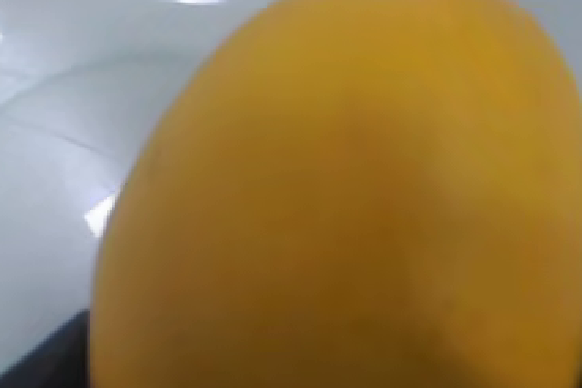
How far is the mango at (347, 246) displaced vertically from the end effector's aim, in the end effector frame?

Nudge it 33 mm up.

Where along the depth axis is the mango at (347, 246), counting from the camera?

Looks like 84 mm.

